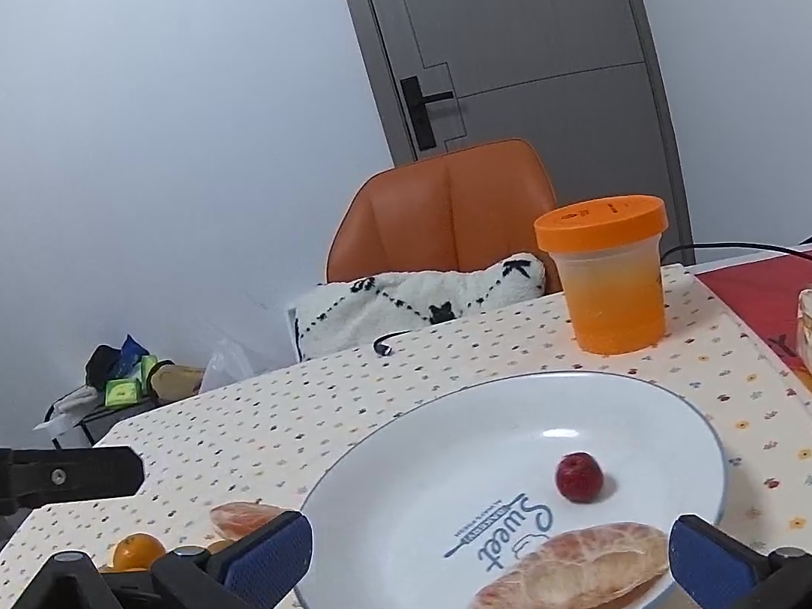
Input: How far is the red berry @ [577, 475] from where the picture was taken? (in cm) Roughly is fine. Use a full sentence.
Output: The distance between the lens and the red berry @ [577, 475] is 27cm.
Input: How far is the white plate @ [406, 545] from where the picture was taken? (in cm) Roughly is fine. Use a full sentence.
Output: The distance between the lens and the white plate @ [406, 545] is 28cm.
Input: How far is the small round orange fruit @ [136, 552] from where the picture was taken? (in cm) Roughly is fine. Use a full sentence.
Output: The distance between the lens and the small round orange fruit @ [136, 552] is 29cm.
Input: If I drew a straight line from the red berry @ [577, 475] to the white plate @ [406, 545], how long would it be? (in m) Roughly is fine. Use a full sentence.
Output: Going straight from the red berry @ [577, 475] to the white plate @ [406, 545] covers 0.10m.
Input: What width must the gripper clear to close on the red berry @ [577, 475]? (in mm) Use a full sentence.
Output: Side to side, the width of the red berry @ [577, 475] is about 23mm.
